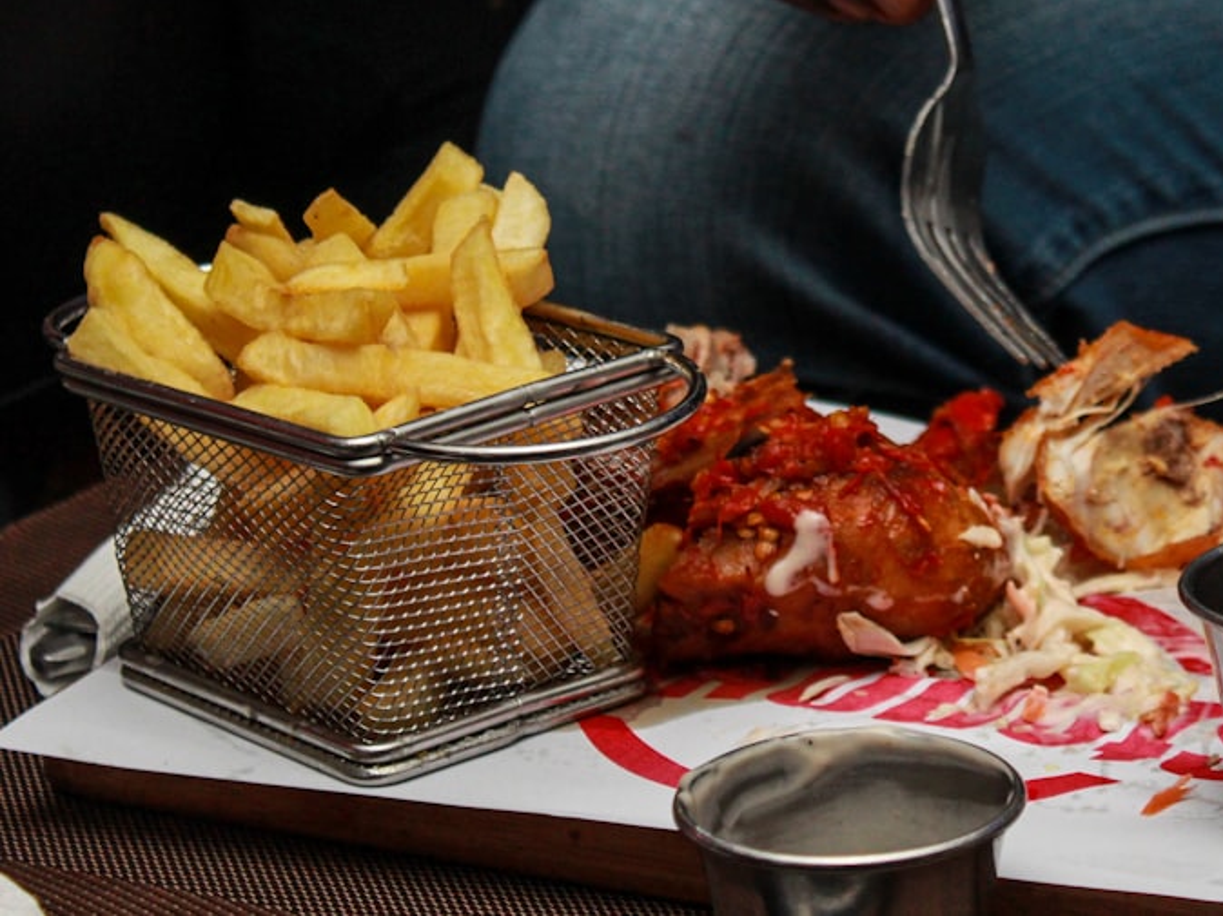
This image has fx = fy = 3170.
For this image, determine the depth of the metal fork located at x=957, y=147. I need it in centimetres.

80 centimetres.

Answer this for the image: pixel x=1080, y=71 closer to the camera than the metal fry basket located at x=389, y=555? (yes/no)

No.

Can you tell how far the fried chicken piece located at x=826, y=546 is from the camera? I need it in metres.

0.66 metres.

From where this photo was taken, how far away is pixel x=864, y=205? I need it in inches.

37 inches.

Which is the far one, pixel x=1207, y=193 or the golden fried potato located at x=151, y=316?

Pixel x=1207, y=193.

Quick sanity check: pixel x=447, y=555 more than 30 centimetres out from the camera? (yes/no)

Yes.

